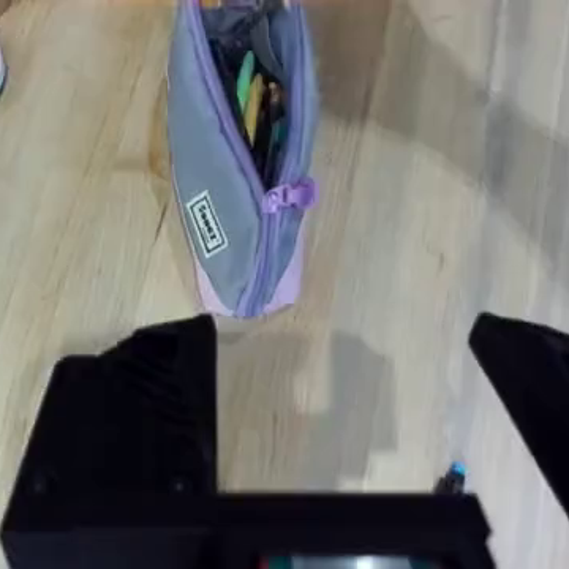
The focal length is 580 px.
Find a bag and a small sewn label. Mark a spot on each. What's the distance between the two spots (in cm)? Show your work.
Bag: pixel (241, 212), depth ≈ 34.4 cm
Small sewn label: pixel (212, 237), depth ≈ 36.0 cm
Gap in the image plane ≈ 2.2 cm
Depth gap = 36.0 - 34.4 = 1.6 cm
Total distance = sqrt(gap in the image plane^2 + depth gap^2) = sqrt(2.2^2 + 1.6^2) = 2.7 cm
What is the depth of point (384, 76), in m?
0.458
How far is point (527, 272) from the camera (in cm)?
43.0
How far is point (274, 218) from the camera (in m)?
0.340
